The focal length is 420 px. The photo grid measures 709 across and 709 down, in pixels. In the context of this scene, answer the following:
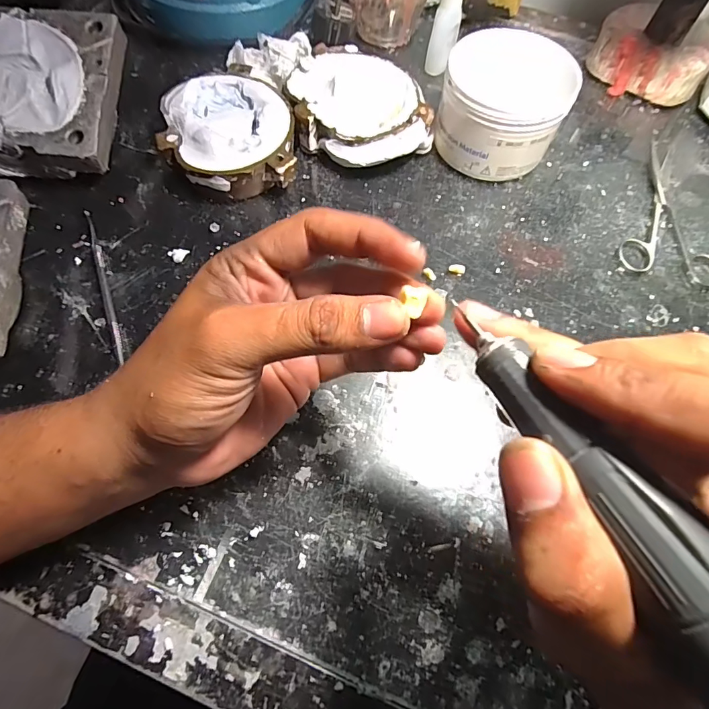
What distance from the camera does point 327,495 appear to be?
227 millimetres

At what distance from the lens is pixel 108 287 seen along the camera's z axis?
0.888 ft

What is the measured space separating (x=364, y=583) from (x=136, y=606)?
11.1 centimetres

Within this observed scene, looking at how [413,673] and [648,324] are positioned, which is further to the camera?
[648,324]

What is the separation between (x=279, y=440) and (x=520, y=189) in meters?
0.262

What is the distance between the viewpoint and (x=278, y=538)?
0.217 meters

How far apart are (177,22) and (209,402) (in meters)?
0.382

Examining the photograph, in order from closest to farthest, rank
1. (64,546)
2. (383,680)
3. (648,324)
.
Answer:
(383,680) → (64,546) → (648,324)

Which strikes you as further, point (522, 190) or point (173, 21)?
point (173, 21)

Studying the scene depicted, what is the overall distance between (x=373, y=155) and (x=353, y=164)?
1.6 centimetres

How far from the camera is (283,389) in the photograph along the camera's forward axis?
0.635ft

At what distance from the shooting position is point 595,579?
8.5cm

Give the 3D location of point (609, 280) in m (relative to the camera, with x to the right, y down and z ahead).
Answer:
(0.180, -0.052, 0.296)

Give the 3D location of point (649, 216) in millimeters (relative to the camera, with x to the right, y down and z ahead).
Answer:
(225, -105, 322)

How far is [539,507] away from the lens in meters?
0.096

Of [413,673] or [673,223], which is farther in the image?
[673,223]

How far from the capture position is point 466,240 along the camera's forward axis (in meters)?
0.306

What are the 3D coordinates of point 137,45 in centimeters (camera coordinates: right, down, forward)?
(-19.3, -27.5, 37.5)

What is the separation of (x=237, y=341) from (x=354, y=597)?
147 mm

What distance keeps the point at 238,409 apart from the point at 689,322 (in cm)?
30.4

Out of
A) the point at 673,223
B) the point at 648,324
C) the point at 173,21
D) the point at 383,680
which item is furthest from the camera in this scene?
the point at 173,21

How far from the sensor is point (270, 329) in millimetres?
142

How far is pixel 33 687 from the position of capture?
0.842 m
